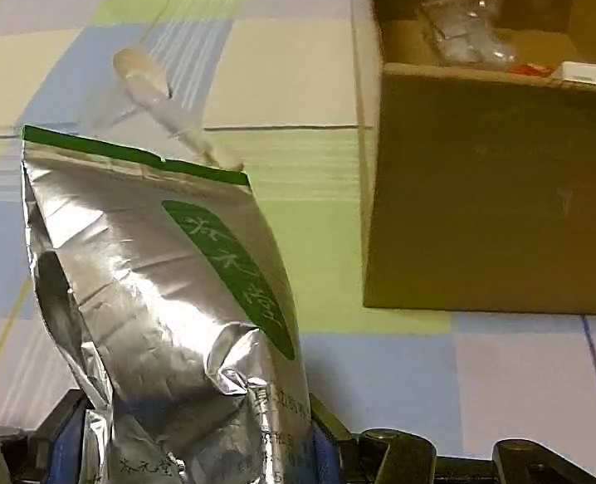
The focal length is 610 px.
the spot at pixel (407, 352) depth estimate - 29 centimetres
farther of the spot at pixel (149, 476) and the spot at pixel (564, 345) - The spot at pixel (564, 345)
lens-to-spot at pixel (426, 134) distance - 23 centimetres
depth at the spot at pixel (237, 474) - 10 centimetres
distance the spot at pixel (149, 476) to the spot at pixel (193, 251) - 5 centimetres
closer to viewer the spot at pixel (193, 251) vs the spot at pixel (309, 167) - The spot at pixel (193, 251)
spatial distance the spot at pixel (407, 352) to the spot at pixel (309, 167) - 15 centimetres
